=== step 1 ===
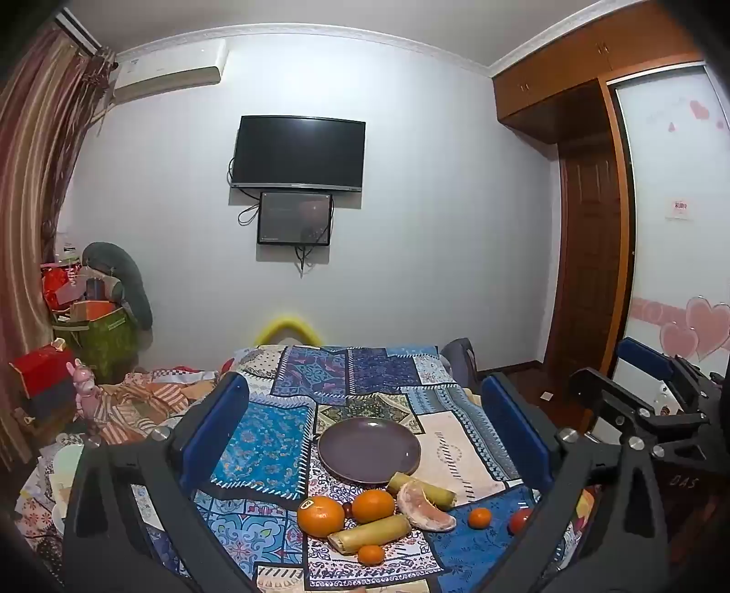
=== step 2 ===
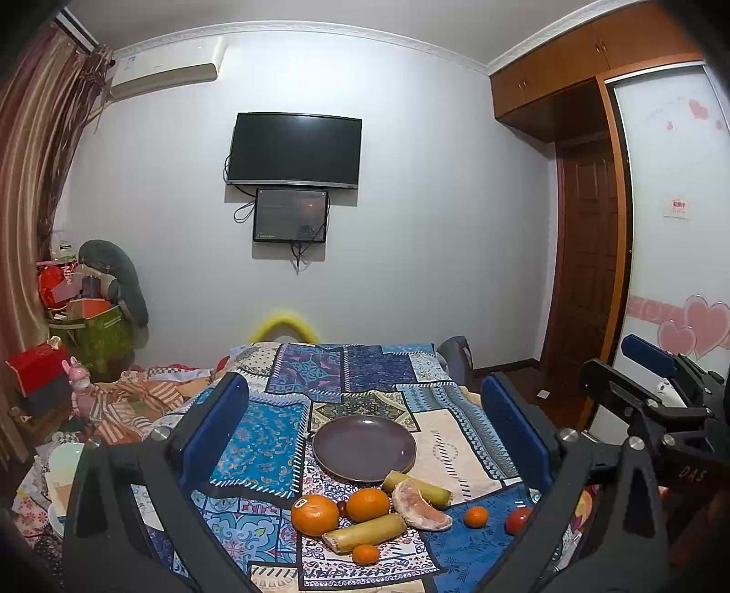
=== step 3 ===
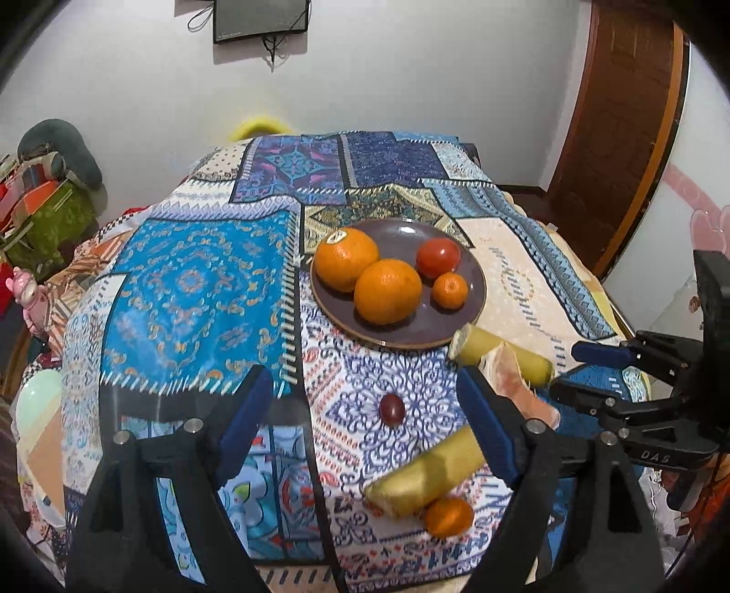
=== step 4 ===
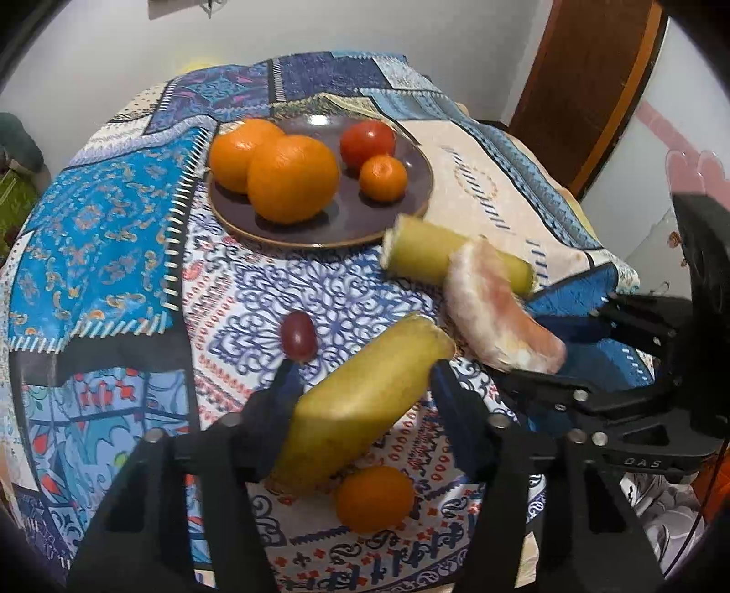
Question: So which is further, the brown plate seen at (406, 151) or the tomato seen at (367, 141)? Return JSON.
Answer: {"value": "brown plate"}

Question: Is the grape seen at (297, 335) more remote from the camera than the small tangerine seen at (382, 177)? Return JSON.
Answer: {"value": false}

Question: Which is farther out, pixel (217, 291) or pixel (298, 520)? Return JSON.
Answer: {"value": "pixel (217, 291)"}

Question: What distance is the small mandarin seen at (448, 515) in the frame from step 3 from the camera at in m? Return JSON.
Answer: {"value_m": 0.13}

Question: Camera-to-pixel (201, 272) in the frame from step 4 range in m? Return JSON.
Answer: {"value_m": 0.16}

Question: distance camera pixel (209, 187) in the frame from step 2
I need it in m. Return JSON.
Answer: {"value_m": 1.33}

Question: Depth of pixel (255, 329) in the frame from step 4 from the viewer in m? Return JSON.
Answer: {"value_m": 0.15}

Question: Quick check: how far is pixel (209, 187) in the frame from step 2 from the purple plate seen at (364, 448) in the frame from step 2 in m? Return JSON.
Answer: {"value_m": 1.51}

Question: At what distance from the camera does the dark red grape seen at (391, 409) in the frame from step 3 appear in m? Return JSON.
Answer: {"value_m": 0.20}

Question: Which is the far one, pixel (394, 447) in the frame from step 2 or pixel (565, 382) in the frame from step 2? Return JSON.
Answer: {"value": "pixel (565, 382) in the frame from step 2"}

